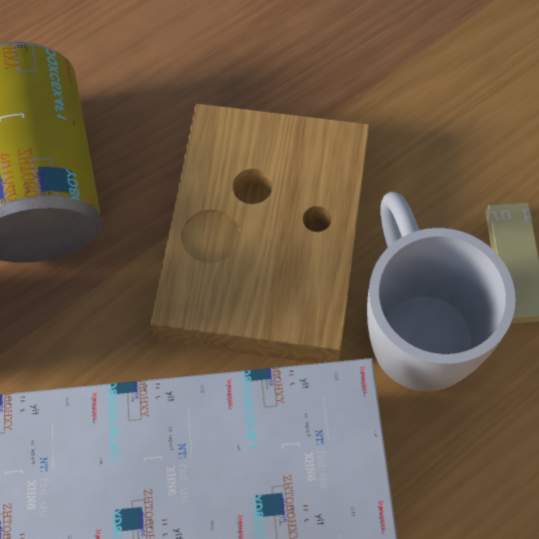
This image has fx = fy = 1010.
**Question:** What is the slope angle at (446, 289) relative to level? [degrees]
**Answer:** 81

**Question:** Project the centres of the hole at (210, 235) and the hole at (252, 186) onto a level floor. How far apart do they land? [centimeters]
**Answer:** 4

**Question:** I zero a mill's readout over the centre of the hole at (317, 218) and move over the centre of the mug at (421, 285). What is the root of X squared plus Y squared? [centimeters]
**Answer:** 9

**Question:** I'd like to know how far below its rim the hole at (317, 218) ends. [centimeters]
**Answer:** 2

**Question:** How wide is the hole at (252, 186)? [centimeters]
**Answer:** 2

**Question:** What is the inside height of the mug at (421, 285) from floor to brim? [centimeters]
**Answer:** 7

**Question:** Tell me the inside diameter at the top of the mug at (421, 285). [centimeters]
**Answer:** 6

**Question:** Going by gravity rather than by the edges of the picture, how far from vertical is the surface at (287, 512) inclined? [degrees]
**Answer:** 90

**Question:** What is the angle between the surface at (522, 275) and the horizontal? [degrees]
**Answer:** 0

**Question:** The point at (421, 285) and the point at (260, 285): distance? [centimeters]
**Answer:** 9

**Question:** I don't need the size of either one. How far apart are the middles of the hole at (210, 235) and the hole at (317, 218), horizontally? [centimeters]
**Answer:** 6

